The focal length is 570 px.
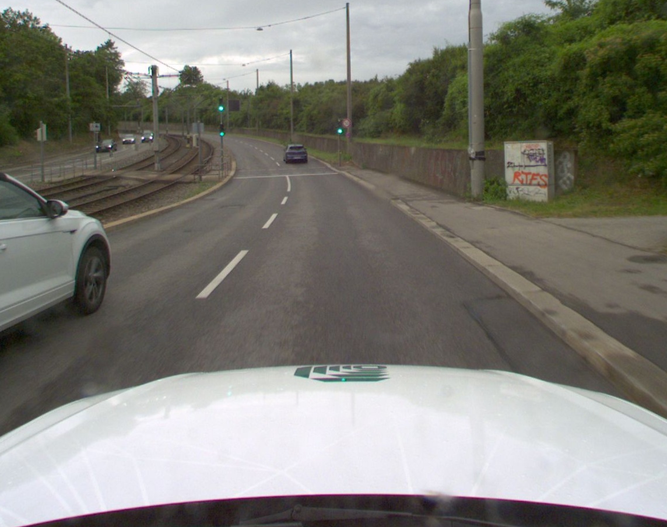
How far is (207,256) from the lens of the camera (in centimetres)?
874

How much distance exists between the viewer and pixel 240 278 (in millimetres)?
7179

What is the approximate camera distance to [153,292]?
21.8 feet

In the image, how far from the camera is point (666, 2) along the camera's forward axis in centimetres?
1520

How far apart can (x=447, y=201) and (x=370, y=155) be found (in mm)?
20596

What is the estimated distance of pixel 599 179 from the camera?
13818mm

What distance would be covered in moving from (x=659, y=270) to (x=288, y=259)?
461 centimetres

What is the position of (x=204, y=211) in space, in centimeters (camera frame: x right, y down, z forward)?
(-361, -147, 1589)

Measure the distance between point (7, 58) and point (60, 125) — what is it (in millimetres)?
12679

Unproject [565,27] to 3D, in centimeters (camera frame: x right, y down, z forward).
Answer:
(695, -690, 1591)

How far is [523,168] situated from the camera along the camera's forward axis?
14241mm

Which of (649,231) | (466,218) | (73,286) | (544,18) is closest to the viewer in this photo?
(73,286)

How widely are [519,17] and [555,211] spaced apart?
782 centimetres

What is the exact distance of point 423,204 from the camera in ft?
46.9

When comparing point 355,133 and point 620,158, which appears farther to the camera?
point 355,133

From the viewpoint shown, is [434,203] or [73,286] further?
[434,203]

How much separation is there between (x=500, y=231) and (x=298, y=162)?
34.5m

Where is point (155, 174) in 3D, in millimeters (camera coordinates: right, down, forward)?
(-10589, -5240, 33265)

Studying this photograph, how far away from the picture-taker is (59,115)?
2388 inches

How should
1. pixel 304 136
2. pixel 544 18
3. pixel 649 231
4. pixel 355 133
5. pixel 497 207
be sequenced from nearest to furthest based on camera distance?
1. pixel 649 231
2. pixel 497 207
3. pixel 544 18
4. pixel 355 133
5. pixel 304 136

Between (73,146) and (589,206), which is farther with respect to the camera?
(73,146)

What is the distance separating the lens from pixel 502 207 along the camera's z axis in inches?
502

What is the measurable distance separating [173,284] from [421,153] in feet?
55.4
